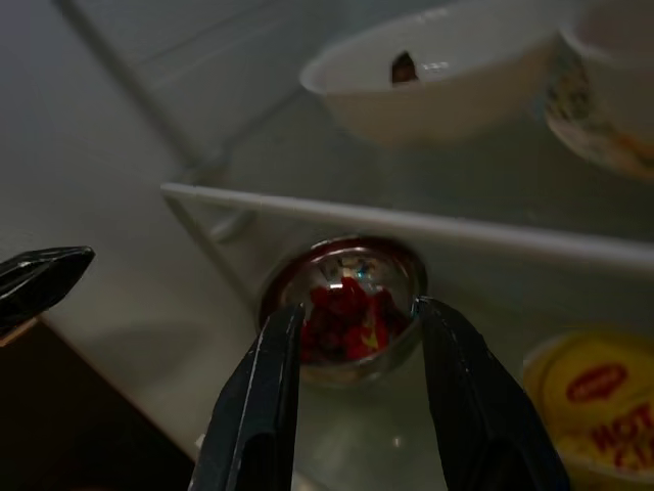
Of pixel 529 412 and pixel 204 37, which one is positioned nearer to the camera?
pixel 529 412

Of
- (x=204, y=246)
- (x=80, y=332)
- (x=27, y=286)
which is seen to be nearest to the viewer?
(x=27, y=286)

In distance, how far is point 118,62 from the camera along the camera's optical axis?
30.2 centimetres

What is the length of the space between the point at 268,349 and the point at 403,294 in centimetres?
34.5

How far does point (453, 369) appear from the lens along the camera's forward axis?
0.081 metres

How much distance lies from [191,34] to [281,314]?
325 mm

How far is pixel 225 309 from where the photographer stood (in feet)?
1.374

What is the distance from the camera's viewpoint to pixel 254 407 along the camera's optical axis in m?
0.070

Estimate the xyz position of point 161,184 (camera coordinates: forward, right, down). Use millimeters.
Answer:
(342, -137, -46)

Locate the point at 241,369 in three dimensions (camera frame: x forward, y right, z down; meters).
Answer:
(0.079, -0.017, 0.025)

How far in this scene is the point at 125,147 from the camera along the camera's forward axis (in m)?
0.316

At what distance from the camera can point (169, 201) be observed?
35.0 cm

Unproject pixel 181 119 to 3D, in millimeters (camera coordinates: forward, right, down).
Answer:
(347, -123, -102)

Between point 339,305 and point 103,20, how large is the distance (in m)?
0.315

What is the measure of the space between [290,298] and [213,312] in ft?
0.268

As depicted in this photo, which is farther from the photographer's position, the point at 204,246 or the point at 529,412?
the point at 204,246

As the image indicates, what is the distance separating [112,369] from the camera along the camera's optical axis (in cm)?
33.4

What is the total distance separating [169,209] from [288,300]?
15.7cm

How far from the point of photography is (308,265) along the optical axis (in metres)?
0.454

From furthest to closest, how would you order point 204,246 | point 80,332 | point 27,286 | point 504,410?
point 204,246, point 80,332, point 27,286, point 504,410

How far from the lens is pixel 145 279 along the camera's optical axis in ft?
1.128

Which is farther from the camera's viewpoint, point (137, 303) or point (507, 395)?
point (137, 303)
